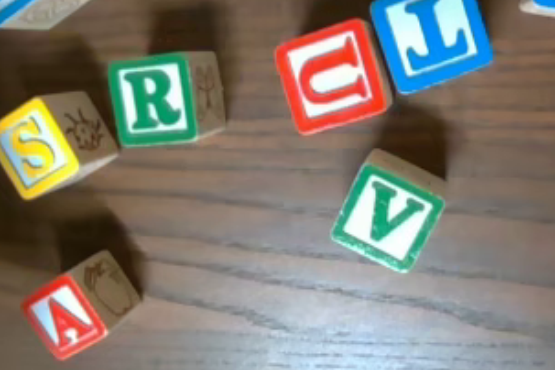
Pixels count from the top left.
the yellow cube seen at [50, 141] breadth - 0.040 m
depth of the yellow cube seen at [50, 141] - 0.217 m
